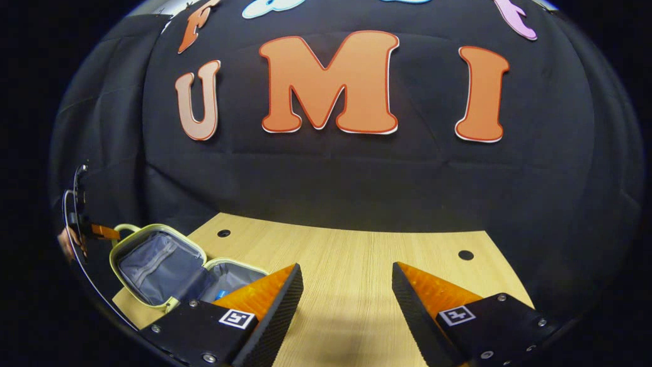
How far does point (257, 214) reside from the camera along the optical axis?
72.5 cm

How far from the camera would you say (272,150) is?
56.4 centimetres

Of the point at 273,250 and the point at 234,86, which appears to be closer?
the point at 234,86

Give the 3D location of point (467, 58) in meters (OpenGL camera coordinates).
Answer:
(0.337, 0.350, -0.308)

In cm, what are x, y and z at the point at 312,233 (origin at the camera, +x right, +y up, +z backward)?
(-4.7, -19.2, -67.2)

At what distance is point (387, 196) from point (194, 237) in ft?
2.35

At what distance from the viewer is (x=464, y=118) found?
1.276 feet

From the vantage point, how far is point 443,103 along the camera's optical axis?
0.39m

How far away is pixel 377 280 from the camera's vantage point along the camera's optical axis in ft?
1.49

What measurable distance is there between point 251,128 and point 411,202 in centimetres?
53.2

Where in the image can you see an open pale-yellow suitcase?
(158, 265)

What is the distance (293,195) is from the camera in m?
0.64

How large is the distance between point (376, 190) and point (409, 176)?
0.348ft

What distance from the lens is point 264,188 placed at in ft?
2.12

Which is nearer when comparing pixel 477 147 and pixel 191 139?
pixel 477 147

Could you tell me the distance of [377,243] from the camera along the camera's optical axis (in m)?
0.60

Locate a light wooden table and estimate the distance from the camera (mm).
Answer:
[347, 268], 507 mm

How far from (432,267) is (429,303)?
495mm

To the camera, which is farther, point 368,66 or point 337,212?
point 337,212
